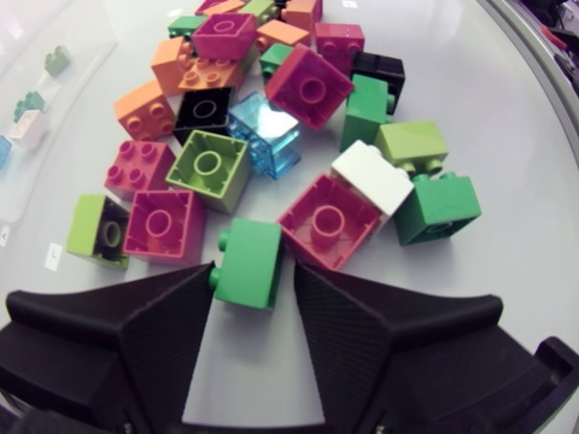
Input: If the pink square brick at <167, 221> is your reference, is the translucent blue brick at <261, 125> up or down in this image?
Output: Up.
Input: Using the green brick at <245, 281> as the anchor, say whether the green block at <438, 210> is right or left of it in the image.
Output: Right.
Input: Looking from the translucent blue brick at <261, 125> in the image, is the green block at <438, 210> up or down?
Output: Down.
